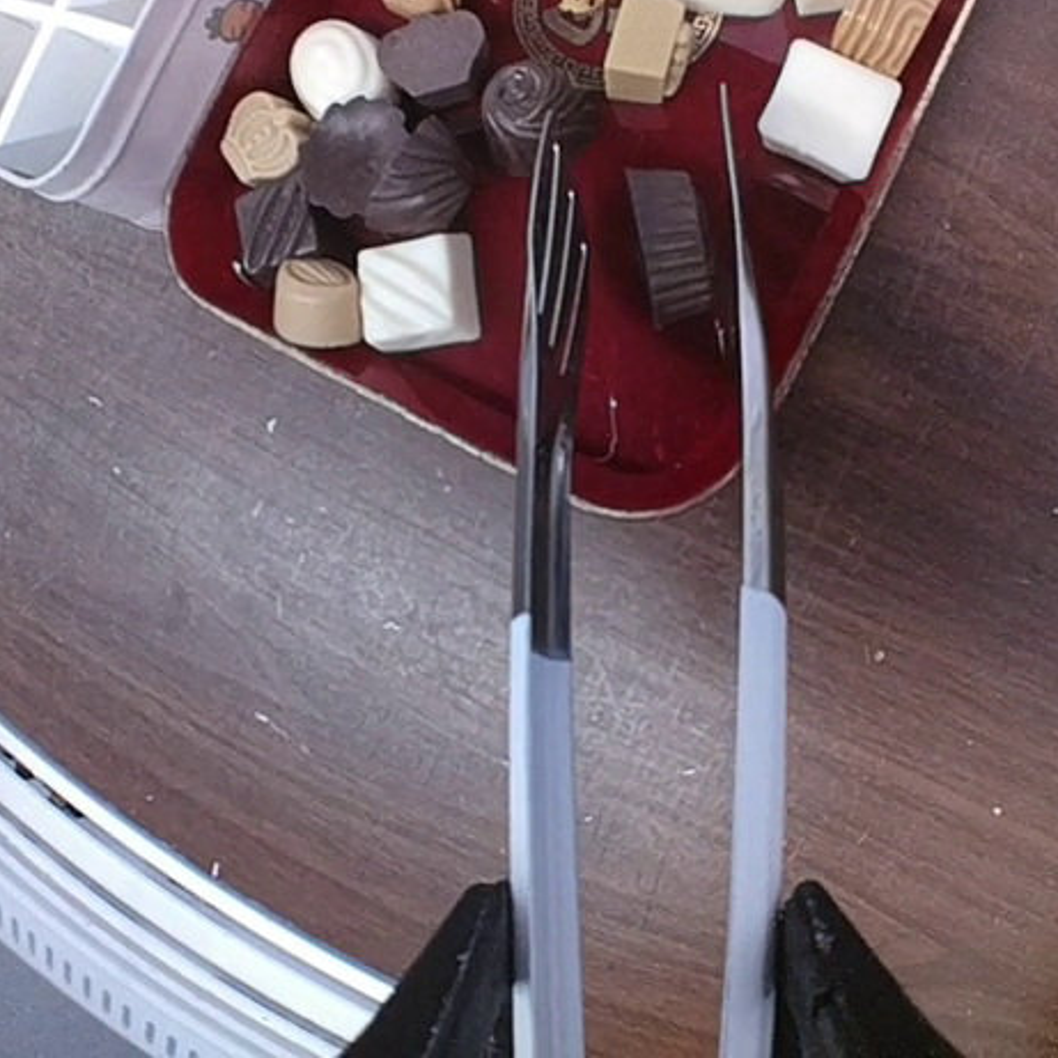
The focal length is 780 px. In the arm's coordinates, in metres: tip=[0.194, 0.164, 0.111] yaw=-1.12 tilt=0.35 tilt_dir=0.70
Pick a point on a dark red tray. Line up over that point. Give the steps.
Dark red tray: pixel (659, 393)
Spot straight below the gripper: (679, 684)
Error right in the picture ≈ -0.004 m
Error up in the picture ≈ 0.073 m
Picture right, in the arm's axes = (cos(yaw), sin(yaw)) = (cos(-1.12), sin(-1.12)) = (0.436, -0.900)
Picture up, in the arm's axes = (-sin(yaw), cos(yaw)) = (0.900, 0.436)
Move = error right × picture right + error up × picture up = -0.004 × (0.436, -0.900) + 0.073 × (0.900, 0.436) = (0.064, 0.035) m
New position = tip + move = (0.194, 0.164) + (0.064, 0.035) = (0.258, 0.199) m
Length of the move = √(0.064² + 0.035²) = 0.073 m
Lined up before moving (within 0.02 m)? 0.073 ≥ 0.02, so no
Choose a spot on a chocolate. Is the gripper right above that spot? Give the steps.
Chocolate: pixel (526, 92)
Spot straight below the gripper: (679, 684)
Error right in the picture ≈ -0.030 m
Error up in the picture ≈ 0.144 m
Picture right, in the arm's axes = (cos(yaw), sin(yaw)) = (cos(-1.12), sin(-1.12)) = (0.436, -0.900)
Picture up, in the arm's axes = (-sin(yaw), cos(yaw)) = (0.900, 0.436)
Move = error right × picture right + error up × picture up = -0.030 × (0.436, -0.900) + 0.144 × (0.900, 0.436) = (0.117, 0.090) m
New position = tip + move = (0.194, 0.164) + (0.117, 0.090) = (0.311, 0.254) m
Length of the move = √(0.117² + 0.090²) = 0.148 m
Lined up (within 0.02 m)? 0.148 ≥ 0.02, so no
